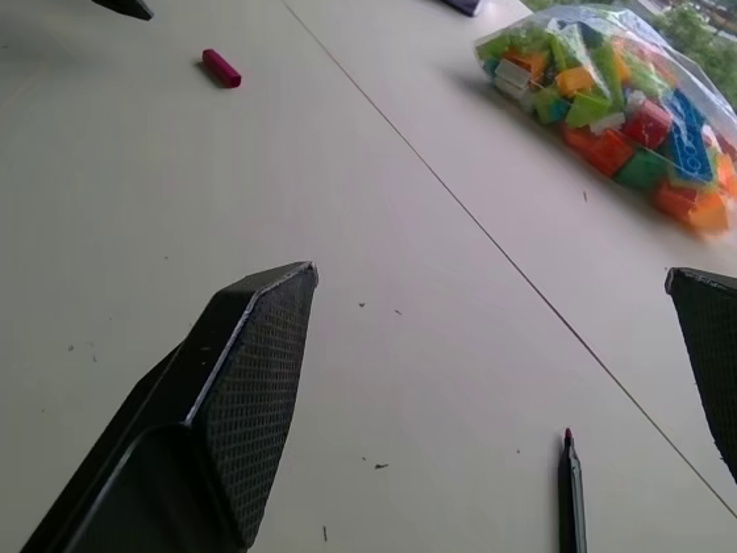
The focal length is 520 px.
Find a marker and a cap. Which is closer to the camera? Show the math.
Marker: pixel (571, 507), depth: about 22.3 cm
Cap: pixel (223, 66), depth: about 31.7 cm
Compare the depths: 22.3 < 31.7
Closer: marker
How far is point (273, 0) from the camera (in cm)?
41.5
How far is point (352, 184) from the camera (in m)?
0.308
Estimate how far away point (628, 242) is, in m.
0.394
